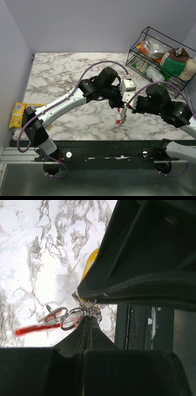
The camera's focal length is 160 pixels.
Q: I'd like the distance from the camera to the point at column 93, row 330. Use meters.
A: In camera coordinates, the point at column 93, row 330 has a depth of 0.11 m.
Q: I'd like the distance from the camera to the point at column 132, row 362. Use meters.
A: In camera coordinates, the point at column 132, row 362 has a depth of 0.03 m.
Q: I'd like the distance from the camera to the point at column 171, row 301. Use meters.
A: In camera coordinates, the point at column 171, row 301 has a depth of 0.08 m.
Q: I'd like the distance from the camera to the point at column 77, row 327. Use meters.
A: In camera coordinates, the point at column 77, row 327 has a depth of 0.11 m.
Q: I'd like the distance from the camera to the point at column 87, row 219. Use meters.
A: In camera coordinates, the point at column 87, row 219 has a depth of 0.40 m.
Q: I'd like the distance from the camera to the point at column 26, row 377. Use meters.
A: In camera coordinates, the point at column 26, row 377 has a depth of 0.03 m.
